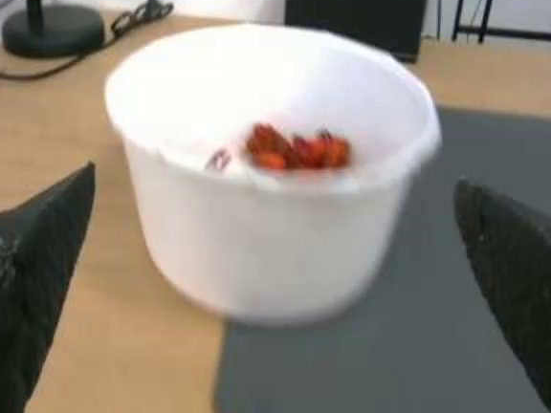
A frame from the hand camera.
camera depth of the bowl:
0.276 meters.
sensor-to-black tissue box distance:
0.669 meters.
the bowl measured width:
0.204 meters.
